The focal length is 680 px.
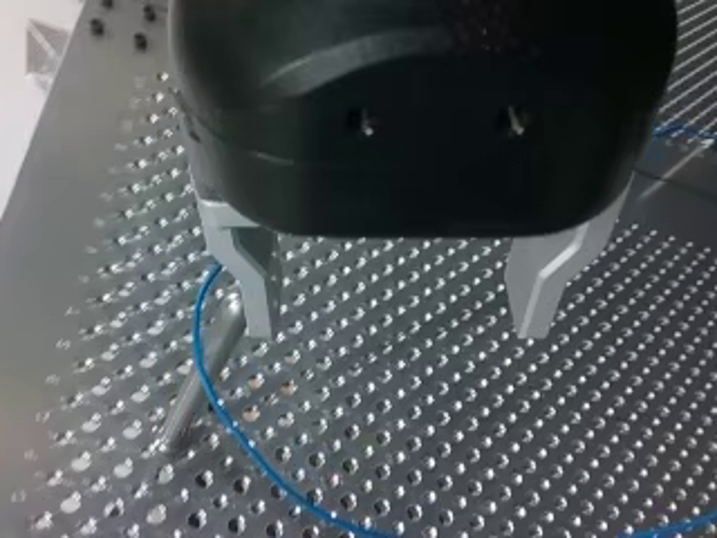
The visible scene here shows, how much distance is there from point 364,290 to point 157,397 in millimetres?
152

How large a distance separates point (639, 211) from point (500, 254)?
174 mm

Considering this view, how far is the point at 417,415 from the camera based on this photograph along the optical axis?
41.7cm

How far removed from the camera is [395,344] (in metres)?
0.44

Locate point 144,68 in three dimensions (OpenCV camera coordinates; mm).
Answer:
(-147, -138, 472)

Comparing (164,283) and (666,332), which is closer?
(164,283)

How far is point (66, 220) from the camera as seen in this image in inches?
15.42

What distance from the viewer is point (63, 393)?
34.4 cm

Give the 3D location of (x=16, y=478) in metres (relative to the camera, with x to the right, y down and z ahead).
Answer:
(-0.161, 0.099, 0.316)

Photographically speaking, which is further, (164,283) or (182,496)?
(164,283)

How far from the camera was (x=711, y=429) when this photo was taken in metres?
0.51

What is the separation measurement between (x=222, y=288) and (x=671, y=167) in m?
0.47

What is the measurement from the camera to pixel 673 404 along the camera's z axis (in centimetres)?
50.5

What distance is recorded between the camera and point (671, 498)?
1.511ft

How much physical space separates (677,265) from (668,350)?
94mm

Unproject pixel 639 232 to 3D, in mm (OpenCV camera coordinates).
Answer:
(242, -32, 593)

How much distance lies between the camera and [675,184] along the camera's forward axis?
2.134ft

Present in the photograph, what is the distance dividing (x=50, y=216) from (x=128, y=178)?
5.4cm

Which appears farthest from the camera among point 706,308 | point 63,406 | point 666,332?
point 706,308

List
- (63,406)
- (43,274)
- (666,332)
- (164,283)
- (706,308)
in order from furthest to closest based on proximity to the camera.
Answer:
(706,308) > (666,332) > (164,283) > (43,274) > (63,406)

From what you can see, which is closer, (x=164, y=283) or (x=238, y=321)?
(x=238, y=321)

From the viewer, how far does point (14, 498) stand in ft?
1.02

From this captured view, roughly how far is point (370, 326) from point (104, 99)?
0.23m
